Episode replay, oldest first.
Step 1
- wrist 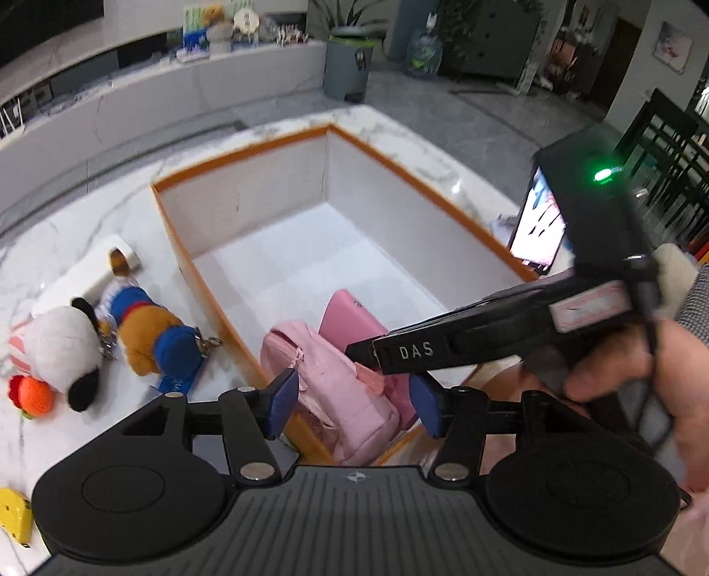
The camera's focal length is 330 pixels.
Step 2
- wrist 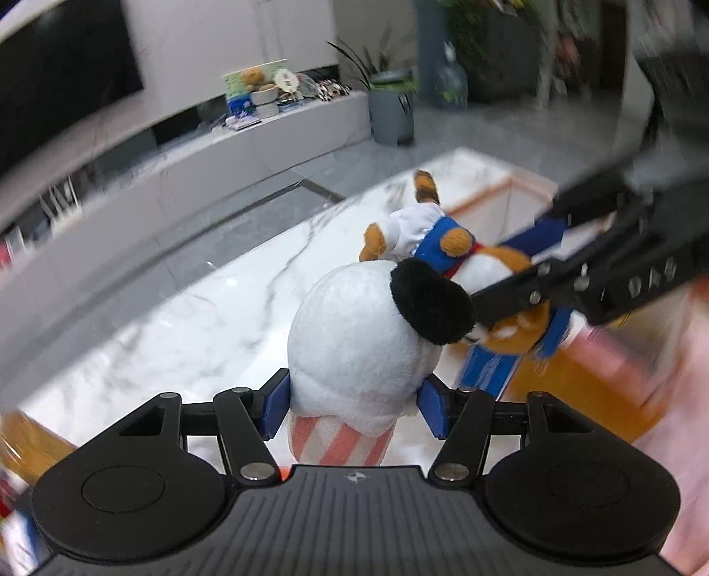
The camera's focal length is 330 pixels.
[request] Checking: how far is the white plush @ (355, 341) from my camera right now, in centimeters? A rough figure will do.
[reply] About 11 centimeters
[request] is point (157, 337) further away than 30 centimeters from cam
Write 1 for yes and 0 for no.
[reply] 1
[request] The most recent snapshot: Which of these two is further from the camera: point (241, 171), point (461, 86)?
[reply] Point (461, 86)
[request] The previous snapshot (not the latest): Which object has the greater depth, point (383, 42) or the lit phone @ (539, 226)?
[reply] Point (383, 42)
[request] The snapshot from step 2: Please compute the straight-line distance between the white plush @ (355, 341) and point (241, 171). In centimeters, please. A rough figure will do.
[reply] About 160 centimeters
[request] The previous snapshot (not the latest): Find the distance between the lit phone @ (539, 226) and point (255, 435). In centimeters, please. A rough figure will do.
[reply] About 38 centimeters
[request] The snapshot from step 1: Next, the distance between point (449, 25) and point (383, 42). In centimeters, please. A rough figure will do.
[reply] About 56 centimeters
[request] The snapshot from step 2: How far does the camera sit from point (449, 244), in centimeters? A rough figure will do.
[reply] About 14 centimeters
